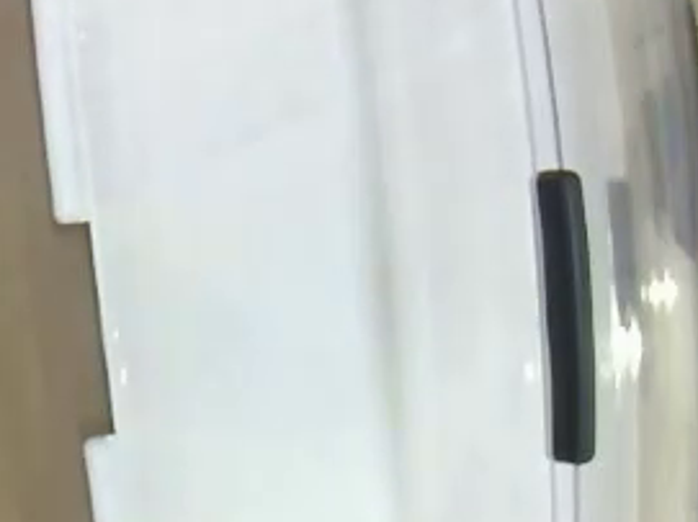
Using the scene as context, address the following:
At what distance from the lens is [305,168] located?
18.08 inches

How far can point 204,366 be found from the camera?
43.9cm

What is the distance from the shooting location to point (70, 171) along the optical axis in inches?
15.76

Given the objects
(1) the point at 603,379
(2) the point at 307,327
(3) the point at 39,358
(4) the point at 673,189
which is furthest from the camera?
(2) the point at 307,327

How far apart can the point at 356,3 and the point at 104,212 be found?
0.17 meters

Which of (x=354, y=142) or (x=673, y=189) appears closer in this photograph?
(x=673, y=189)

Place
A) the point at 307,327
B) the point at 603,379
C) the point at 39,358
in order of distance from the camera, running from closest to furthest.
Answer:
the point at 603,379 < the point at 39,358 < the point at 307,327

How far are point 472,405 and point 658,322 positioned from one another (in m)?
0.19

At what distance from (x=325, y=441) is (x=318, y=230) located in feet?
0.34

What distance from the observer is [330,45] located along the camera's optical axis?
0.46 m

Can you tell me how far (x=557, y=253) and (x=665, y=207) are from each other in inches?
2.56

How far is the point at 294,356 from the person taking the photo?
0.46 m

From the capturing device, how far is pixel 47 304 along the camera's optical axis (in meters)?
0.42

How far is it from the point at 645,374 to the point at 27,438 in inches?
10.88

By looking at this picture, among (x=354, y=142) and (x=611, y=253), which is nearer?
(x=611, y=253)

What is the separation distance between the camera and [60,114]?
0.40m

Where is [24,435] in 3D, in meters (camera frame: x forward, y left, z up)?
(0.414, 0.151, -0.080)

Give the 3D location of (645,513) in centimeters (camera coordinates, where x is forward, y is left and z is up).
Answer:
(31.4, -10.7, -8.6)

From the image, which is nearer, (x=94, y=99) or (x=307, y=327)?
(x=94, y=99)

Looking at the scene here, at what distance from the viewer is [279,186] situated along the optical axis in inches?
17.88

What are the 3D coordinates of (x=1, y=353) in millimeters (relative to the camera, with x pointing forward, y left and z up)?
(410, 160, -41)

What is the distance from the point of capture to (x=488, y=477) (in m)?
0.50

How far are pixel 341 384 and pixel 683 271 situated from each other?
0.634ft
